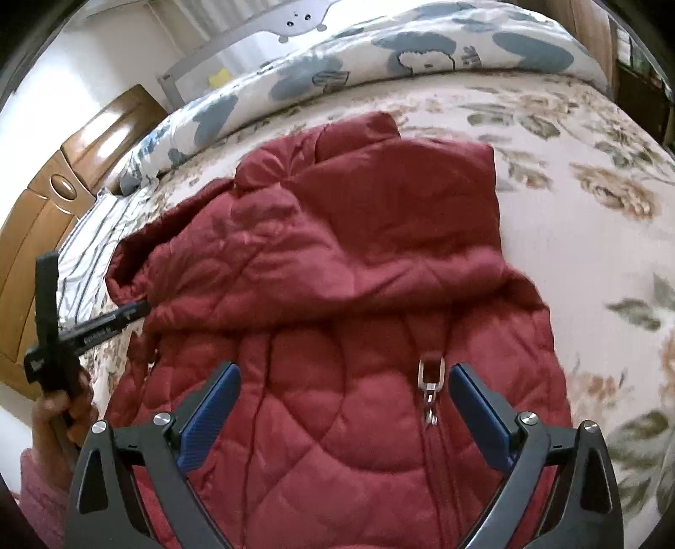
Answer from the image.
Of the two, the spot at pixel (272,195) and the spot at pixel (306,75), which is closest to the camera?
the spot at pixel (272,195)
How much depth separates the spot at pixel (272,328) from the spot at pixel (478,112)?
around 13.4 cm
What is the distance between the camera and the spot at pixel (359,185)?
around 21.9 cm
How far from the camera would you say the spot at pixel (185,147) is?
around 71.8 cm
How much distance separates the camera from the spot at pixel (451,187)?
around 19.1 cm
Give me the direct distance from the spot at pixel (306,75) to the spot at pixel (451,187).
around 64.4 cm
